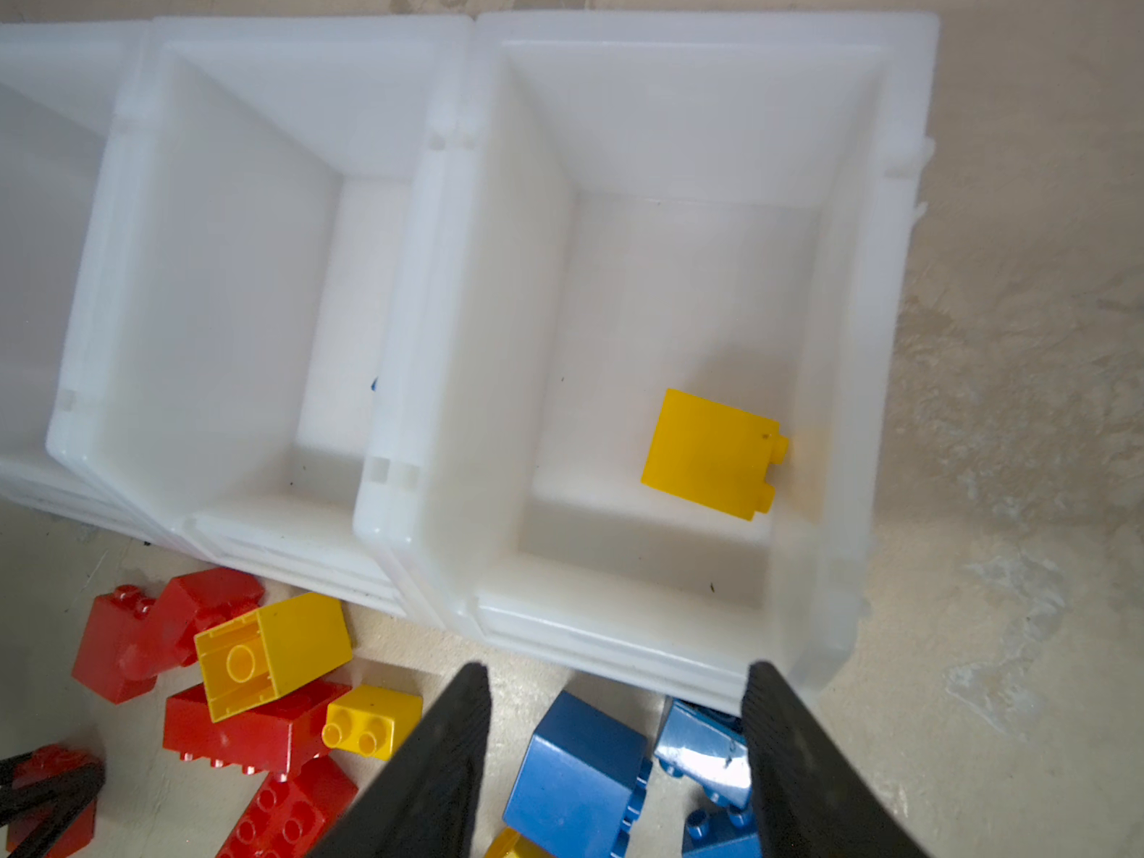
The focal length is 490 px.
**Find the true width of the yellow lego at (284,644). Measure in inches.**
Around 1.3 in across.

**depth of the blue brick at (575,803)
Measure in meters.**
Maybe 0.166 m.

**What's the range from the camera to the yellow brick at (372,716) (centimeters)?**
Depth: 19.9 cm.

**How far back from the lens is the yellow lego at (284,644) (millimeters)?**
It's about 191 mm away.

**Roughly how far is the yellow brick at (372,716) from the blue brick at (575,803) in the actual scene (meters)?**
About 0.092 m.

